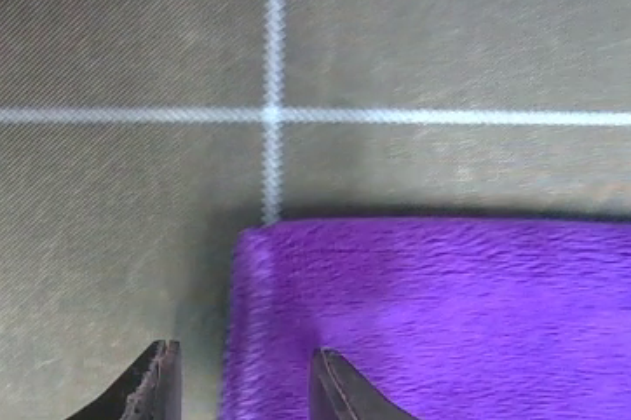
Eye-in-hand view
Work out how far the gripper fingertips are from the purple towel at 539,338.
The straight-line distance between the gripper tips and the purple towel at 539,338 is 73 millimetres.
